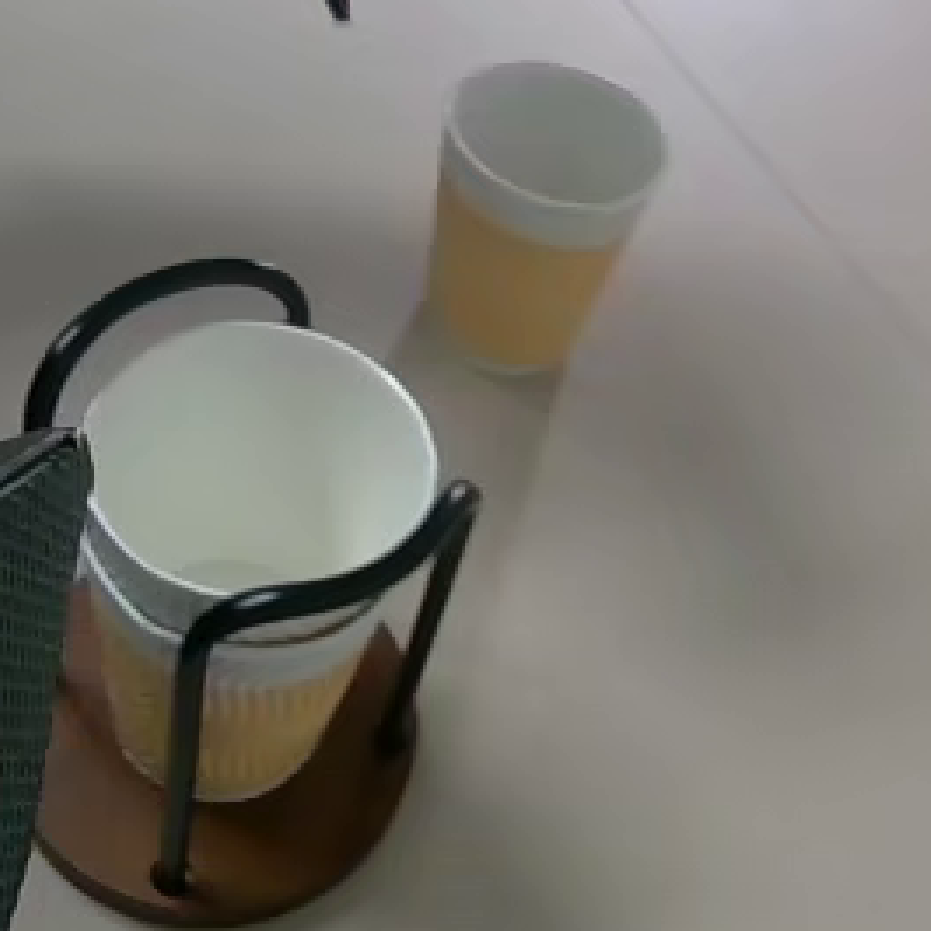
Operator: What would you say the width of the tan paper cup at (551, 162) is? Give it in inches. A rough figure will do. Leave out the unit.
Robot: 2
Operator: how long the tan paper cup at (551, 162) is? Give it in inches. A rough figure will do. Leave out the unit.
Robot: 4
Operator: Estimate how far from the lens the holder is. Give it in inches. A rough figure will do. Leave out the unit.
Robot: 13
Operator: What's the as-the-crow-flies distance from the tan paper cup at (551, 162) to the holder at (285, 845)? Give it in inches. A rough figure will do. Leave out the unit.
Robot: 9
Operator: How much distance separates the camera from the tan paper cup at (551, 162)? Give it in inches. A rough figure will do. Leave out the unit.
Robot: 18
